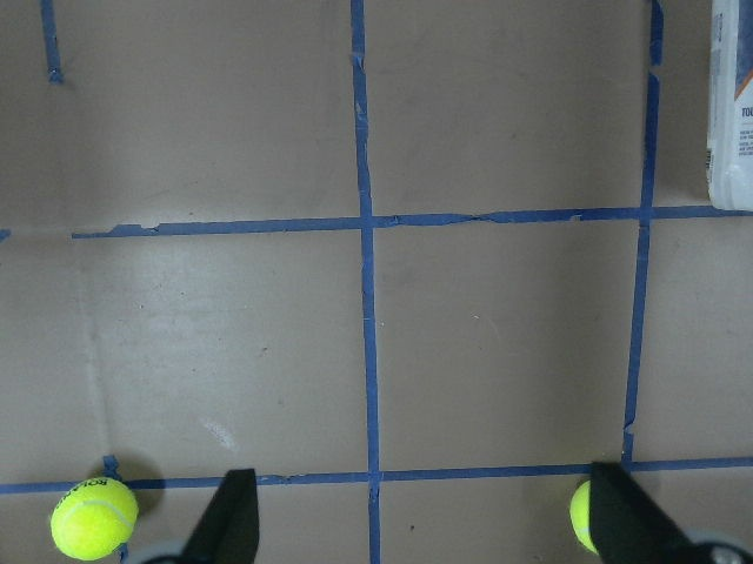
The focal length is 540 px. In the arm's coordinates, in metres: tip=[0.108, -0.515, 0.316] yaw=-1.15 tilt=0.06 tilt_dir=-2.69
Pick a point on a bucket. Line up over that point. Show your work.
Bucket: at (732, 105)
Spot straight below the gripper: (393, 293)
Gap right in the image ≈ 0.249 m
Gap up in the image ≈ 0.148 m
Image right, in the arm's axes = (cos(yaw), sin(yaw)) = (cos(-1.15), sin(-1.15)) = (0.408, -0.913)
Image up, in the arm's axes = (-sin(yaw), cos(yaw)) = (0.913, 0.408)
Move = gap right · image right + gap up · image up = 0.249 · (0.408, -0.913) + 0.148 · (0.913, 0.408) = (0.237, -0.167) m
Target = tip + move = (0.108, -0.515) + (0.237, -0.167) = (0.345, -0.682) m
Distance to move = √(0.237² + (-0.167)²) = 0.290 m
Lined up already (within 0.02 m)? 0.290 ≥ 0.02, so no
